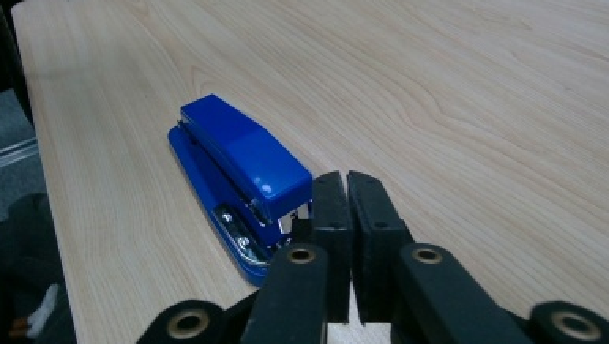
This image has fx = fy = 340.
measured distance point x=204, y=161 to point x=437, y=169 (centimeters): 14.2
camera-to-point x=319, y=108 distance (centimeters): 25.7
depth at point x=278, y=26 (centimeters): 35.0
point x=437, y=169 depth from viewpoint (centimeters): 20.8
